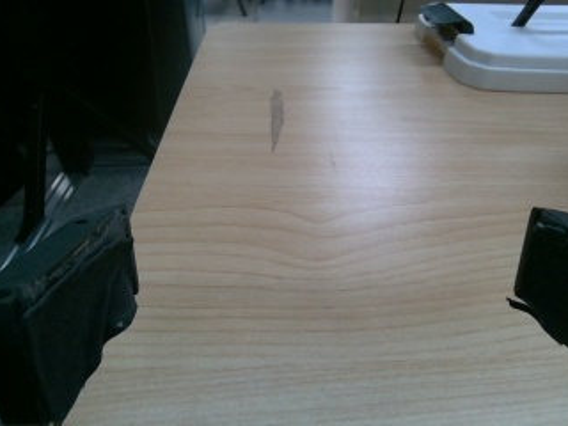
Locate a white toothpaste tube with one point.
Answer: No white toothpaste tube in view, so I can't say.
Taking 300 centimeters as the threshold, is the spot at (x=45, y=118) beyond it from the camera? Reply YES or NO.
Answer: NO
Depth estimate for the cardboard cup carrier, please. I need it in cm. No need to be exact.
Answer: I'd need a view that shows the cardboard cup carrier, and this one doesn't.
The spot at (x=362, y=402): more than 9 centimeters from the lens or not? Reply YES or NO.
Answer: YES
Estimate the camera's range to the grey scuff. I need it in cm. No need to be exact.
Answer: It's roughly 27 centimeters from the lens.
